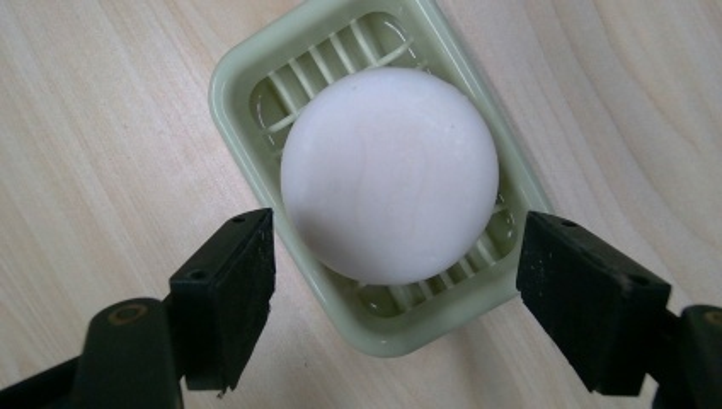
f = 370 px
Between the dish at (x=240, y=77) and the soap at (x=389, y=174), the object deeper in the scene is the dish.
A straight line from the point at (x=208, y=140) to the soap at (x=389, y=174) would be 9.6 centimeters long.
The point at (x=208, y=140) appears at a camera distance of 16.2 centimeters.
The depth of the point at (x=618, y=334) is 6.5 centimeters.
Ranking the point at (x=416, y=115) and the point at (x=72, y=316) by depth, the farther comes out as the point at (x=72, y=316).
